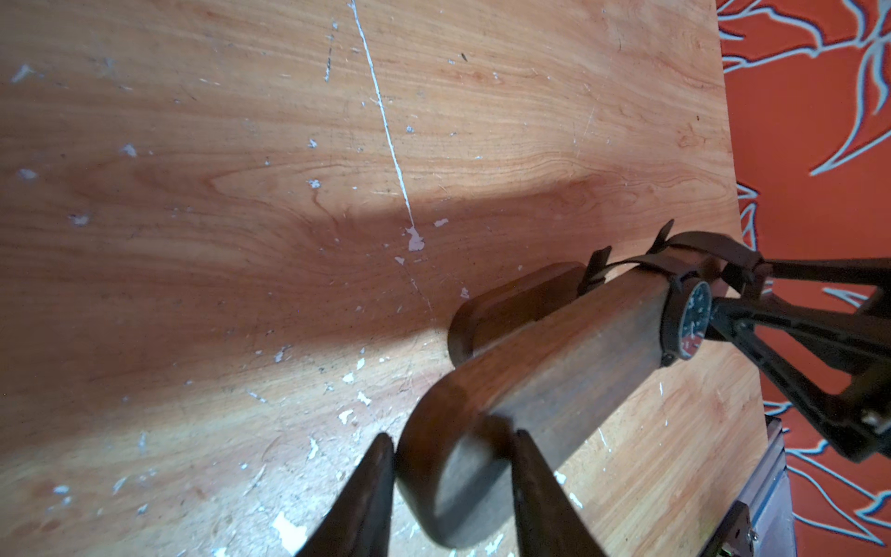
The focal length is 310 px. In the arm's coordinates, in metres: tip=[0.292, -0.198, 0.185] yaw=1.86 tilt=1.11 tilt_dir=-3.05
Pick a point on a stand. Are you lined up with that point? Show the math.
Stand: pixel (569, 356)
Where the gripper would land if it went straight down: (450, 446)
Offset right in the picture ≈ 0.040 m
Offset up in the picture ≈ 0.027 m
Picture right, in the arm's axes = (cos(yaw), sin(yaw)) = (cos(1.86), sin(1.86)) = (-0.285, 0.958)
Picture up, in the arm's axes = (-sin(yaw), cos(yaw)) = (-0.958, -0.285)
Move = offset right · picture right + offset up · picture up = 0.040 · (-0.285, 0.958) + 0.027 · (-0.958, -0.285) = (-0.037, 0.031) m
Goal = tip + move = (0.292, -0.198) + (-0.037, 0.031) = (0.255, -0.167) m
Length of the move = √((-0.037)² + 0.031²) = 0.048 m
Lined up (within 0.02 m)? 0.048 ≥ 0.02, so no
